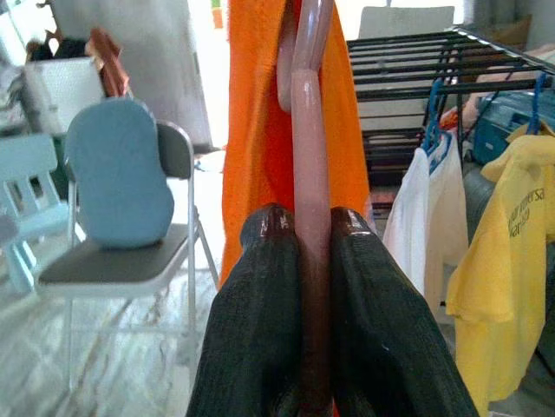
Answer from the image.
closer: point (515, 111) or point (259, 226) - point (259, 226)
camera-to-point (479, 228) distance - 56 centimeters
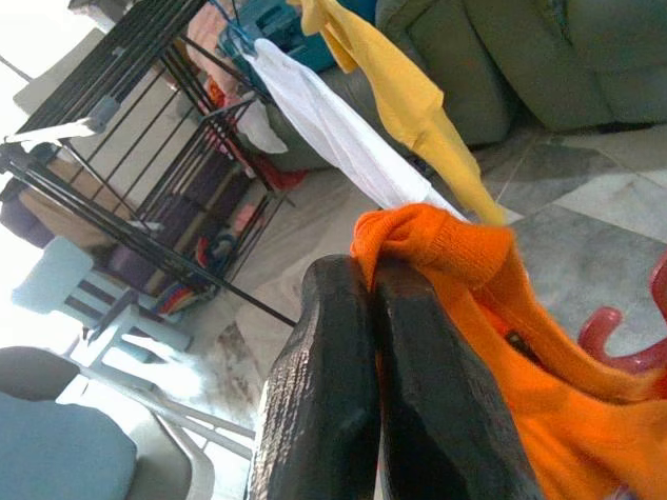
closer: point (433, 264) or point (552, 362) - point (433, 264)
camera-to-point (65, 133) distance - 62 centimeters
